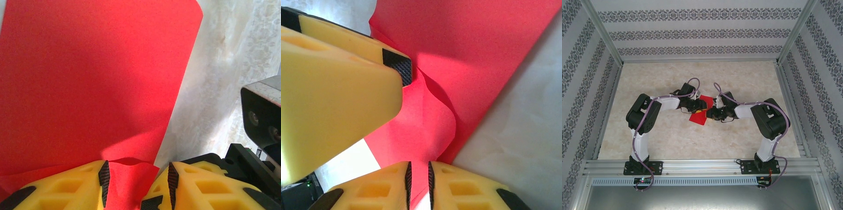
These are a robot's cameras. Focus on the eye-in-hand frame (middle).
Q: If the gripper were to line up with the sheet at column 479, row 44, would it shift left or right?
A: That's right.
